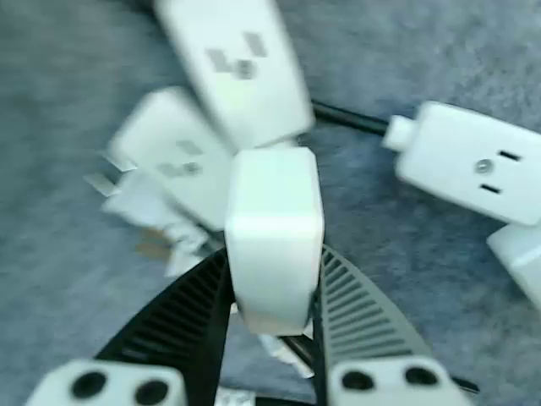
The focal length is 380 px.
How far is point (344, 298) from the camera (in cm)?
10.3
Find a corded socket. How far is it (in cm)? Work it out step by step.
Pixel: (473, 161)
Opposite edges: (454, 202), (483, 115)
Apparent size = √((483 - 454)² + (202 - 115)²) = 92 px
Real size ≈ 3.0 cm
Depth = focal length · real size / apparent size = 380 · 3.0 / 92 = 12.4 cm
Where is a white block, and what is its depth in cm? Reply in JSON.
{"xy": [273, 212], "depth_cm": 9.6}
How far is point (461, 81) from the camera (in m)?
0.14
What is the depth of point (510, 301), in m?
0.18
